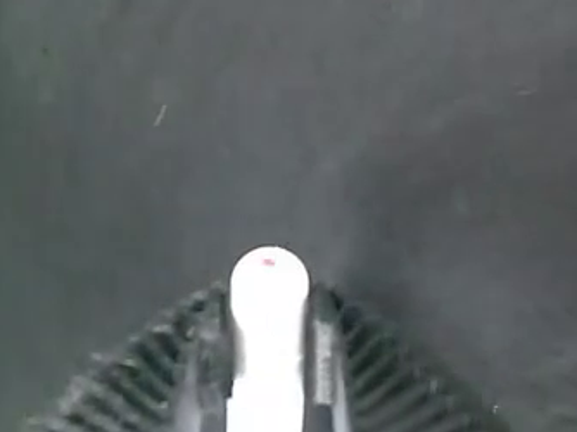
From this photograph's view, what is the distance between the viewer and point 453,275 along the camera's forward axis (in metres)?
0.157

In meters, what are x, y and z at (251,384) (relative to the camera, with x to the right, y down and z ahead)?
(-0.006, 0.029, 0.133)

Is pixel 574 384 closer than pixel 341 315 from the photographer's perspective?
No

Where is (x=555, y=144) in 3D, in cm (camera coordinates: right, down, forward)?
(5.0, -1.3, 14.6)

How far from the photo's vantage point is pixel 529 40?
0.456 ft

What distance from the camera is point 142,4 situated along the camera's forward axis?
0.461 feet

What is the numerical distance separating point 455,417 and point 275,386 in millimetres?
42

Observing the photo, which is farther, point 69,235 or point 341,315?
point 69,235

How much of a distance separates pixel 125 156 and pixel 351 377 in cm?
6.8

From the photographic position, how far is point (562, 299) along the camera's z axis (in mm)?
157

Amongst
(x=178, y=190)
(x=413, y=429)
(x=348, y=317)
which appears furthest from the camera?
(x=178, y=190)

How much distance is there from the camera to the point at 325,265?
15.7 cm

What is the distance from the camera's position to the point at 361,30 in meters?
0.140

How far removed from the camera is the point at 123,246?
0.158 metres

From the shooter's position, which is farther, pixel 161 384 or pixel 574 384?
pixel 574 384

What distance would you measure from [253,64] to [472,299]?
0.212 feet

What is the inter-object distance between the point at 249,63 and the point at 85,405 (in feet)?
0.230

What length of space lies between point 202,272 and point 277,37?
50 mm

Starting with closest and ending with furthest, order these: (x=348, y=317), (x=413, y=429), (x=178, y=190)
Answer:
(x=413, y=429), (x=348, y=317), (x=178, y=190)

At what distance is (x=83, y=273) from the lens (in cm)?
16.1

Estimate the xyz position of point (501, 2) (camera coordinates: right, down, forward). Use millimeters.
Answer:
(38, -38, 137)

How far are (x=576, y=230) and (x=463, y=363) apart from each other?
36 mm

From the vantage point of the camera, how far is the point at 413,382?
0.105m
